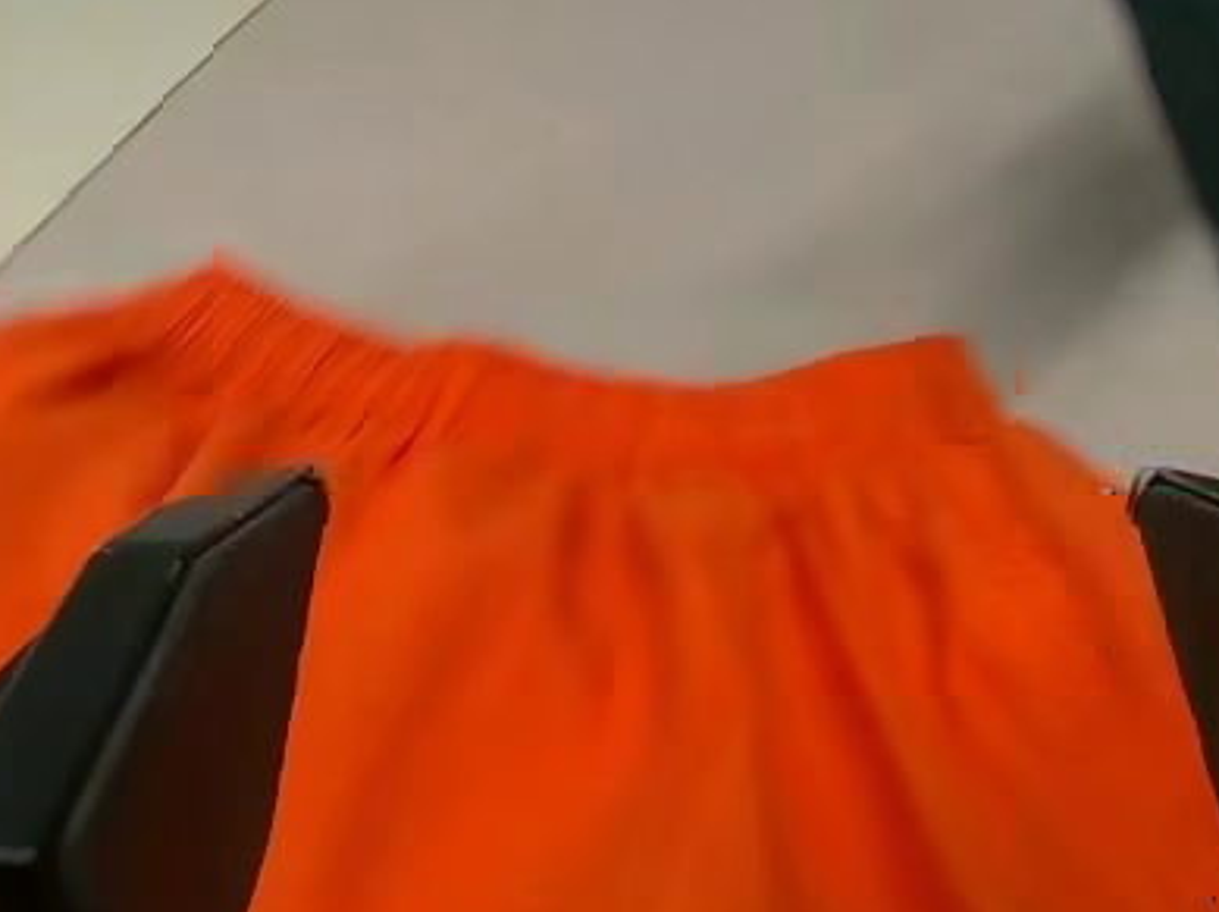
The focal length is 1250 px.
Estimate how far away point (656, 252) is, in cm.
38.3
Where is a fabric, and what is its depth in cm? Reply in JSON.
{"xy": [744, 756], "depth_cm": 22.0}
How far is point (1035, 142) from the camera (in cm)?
42.7
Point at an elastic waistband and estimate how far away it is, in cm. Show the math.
Pixel: (233, 336)
Edges: (151, 335), (989, 426)
Span in pixels = sqrt((989 - 151)^2 + (426 - 335)^2) = 843 px
Real span: about 21.3 cm
Depth = focal length * real span / span in pixels = 1250 * 21.3 / 843 = 31.6 cm
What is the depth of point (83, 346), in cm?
32.0
